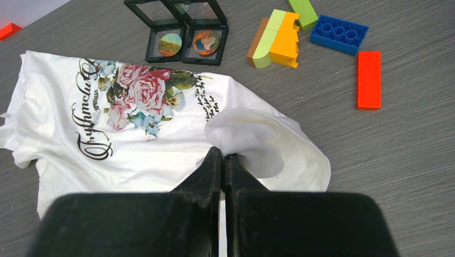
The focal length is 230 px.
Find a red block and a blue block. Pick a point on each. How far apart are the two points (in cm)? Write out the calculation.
Red block: pixel (368, 81), depth ≈ 28.7 cm
Blue block: pixel (338, 34), depth ≈ 31.1 cm
Gap in the image plane ≈ 7.4 cm
Depth gap = 31.1 - 28.7 = 2.4 cm
Total distance = sqrt(gap in the image plane^2 + depth gap^2) = sqrt(7.4^2 + 2.4^2) = 7.8 cm
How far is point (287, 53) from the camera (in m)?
0.308
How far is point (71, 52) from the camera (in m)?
0.484
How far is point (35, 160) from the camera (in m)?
0.450
